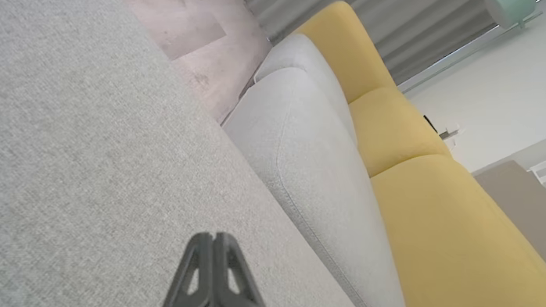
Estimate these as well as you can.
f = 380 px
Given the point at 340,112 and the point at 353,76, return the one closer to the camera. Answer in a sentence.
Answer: Of the point at 340,112 and the point at 353,76, the shallower in depth is the point at 340,112.
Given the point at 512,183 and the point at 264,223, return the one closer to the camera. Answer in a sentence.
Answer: Of the point at 512,183 and the point at 264,223, the shallower in depth is the point at 264,223.
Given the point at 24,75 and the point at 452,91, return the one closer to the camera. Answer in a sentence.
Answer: Of the point at 24,75 and the point at 452,91, the shallower in depth is the point at 24,75.
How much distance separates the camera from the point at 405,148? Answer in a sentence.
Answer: The range from the camera to the point at 405,148 is 1.78 m.
